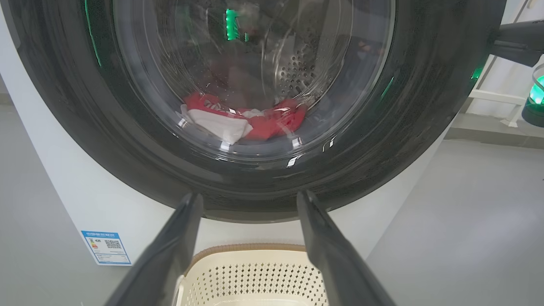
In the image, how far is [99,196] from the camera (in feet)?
1.162

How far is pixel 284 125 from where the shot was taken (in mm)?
368

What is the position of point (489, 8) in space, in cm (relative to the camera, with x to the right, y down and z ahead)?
(19.2, -12.8, 21.2)

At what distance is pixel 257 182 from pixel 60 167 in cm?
28.2

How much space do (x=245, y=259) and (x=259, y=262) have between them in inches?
1.05

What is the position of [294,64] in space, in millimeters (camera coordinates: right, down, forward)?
(30, -121, 329)

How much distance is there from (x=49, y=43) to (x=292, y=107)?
29.1 cm

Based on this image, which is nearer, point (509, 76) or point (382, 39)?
point (382, 39)

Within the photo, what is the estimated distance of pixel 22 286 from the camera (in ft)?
1.363

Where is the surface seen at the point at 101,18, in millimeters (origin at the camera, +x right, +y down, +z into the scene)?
(-169, -134, 223)

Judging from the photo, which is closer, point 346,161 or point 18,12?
point 18,12

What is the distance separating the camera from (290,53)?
1.053 ft

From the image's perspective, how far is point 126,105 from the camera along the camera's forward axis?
269 mm

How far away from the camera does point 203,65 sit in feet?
1.050

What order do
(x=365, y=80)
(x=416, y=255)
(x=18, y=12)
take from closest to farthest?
1. (x=18, y=12)
2. (x=365, y=80)
3. (x=416, y=255)

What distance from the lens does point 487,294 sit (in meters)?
0.552

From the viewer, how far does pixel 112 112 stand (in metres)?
0.261

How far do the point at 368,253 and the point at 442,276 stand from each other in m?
0.233

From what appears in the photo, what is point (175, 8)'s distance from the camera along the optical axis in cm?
26.8

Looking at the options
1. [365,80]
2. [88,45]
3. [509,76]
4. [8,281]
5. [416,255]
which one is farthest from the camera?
[509,76]

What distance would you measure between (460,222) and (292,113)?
70.7 centimetres

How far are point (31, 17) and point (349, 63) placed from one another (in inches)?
12.87
